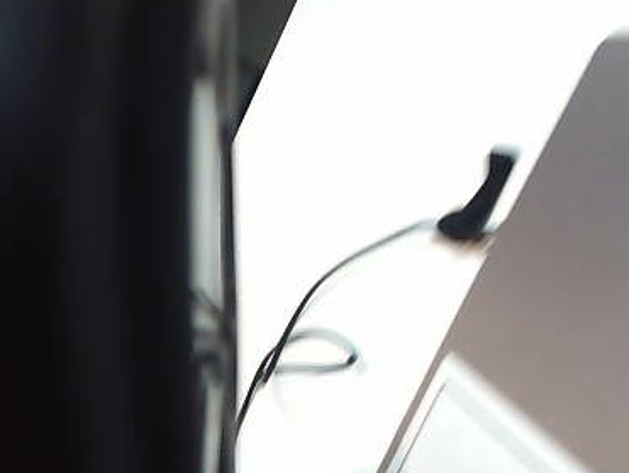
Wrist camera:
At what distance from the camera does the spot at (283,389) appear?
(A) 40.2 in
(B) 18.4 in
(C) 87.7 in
(B)
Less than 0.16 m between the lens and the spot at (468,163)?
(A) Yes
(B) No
(B)
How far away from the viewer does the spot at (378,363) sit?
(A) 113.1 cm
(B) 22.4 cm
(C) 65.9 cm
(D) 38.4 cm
(D)
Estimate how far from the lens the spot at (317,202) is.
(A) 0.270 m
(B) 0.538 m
(B)
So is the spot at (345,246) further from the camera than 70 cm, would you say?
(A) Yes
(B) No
(B)
